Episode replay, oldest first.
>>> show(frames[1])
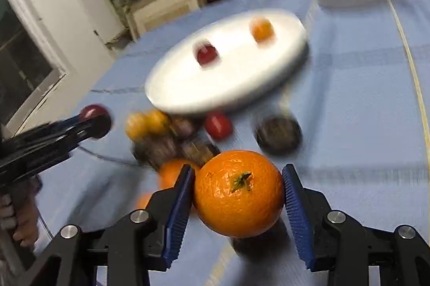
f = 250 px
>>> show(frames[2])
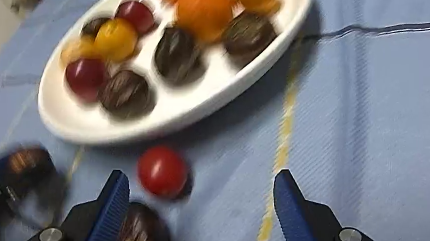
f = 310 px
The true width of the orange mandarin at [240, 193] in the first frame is 4.1 centimeters.
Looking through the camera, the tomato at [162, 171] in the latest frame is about 15.9 centimeters away.
